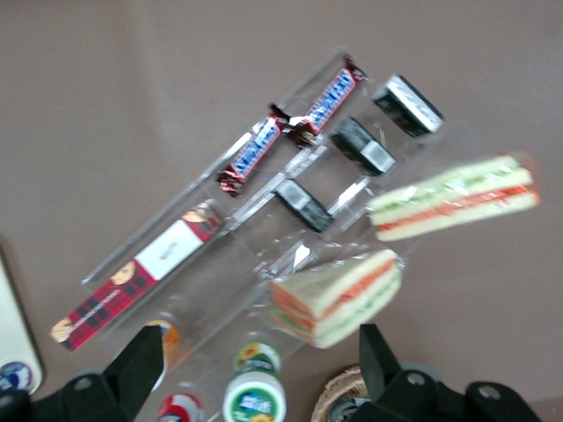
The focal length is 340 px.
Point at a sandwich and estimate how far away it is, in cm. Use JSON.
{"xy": [321, 305], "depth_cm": 27.9}
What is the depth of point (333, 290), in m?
0.295
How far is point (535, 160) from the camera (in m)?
0.532
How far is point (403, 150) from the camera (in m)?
0.518
